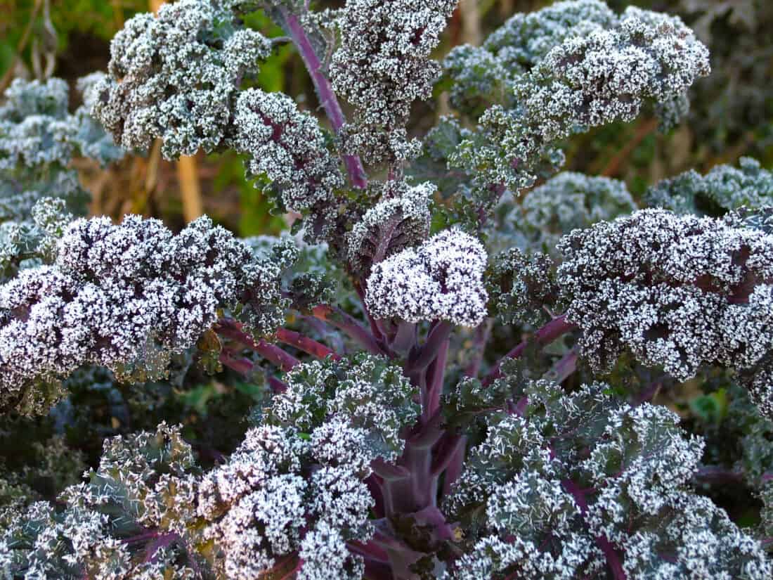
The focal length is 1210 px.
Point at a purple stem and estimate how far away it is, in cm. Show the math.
Location: (323, 93)
Edges: (284, 9), (363, 188)
Size in pixels = √((363 − 284)² + (188 − 9)²) = 196 px
True size ≈ 12.5 cm
Depth = focal length × true size ÷ size in pixels = 1210 × 12.5 ÷ 196 = 77.2 cm
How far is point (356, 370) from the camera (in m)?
0.662
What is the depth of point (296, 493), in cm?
59.7
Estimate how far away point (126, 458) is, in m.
0.661
